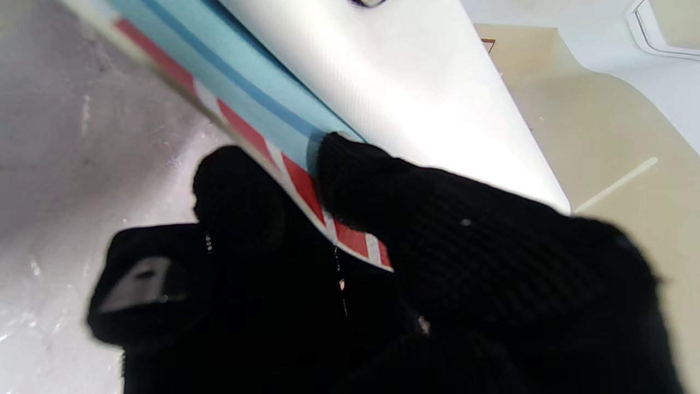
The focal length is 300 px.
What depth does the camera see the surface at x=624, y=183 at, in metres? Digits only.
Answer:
0.474
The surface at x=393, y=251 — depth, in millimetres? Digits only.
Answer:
68
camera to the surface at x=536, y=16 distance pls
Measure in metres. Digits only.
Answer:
0.672
